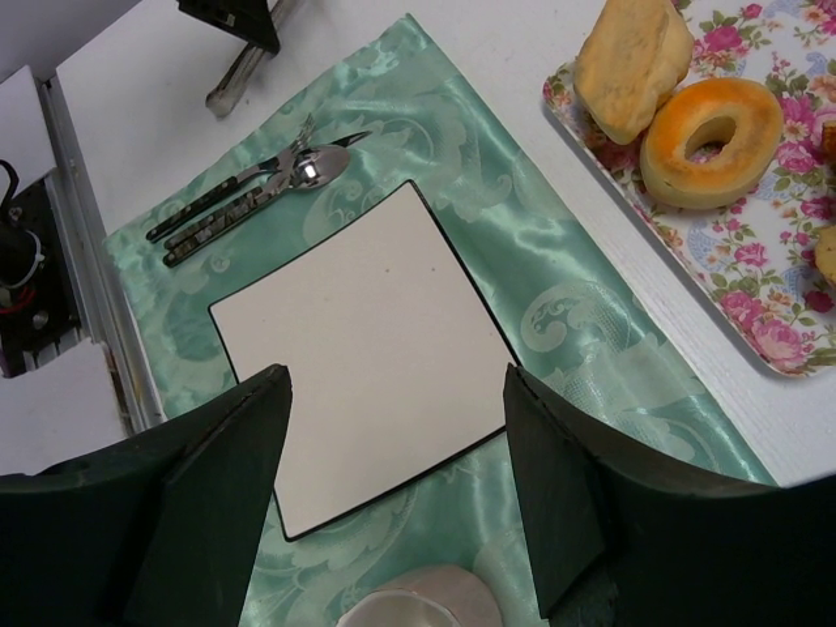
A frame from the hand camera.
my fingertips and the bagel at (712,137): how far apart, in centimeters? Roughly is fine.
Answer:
Estimated at 35 centimeters.
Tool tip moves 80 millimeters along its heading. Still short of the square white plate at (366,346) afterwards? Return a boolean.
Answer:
True
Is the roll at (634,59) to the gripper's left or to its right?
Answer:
right
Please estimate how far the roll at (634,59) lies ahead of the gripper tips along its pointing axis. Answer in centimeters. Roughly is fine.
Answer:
Still 29 centimeters.
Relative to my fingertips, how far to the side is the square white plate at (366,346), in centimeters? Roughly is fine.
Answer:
4 centimeters left or so.
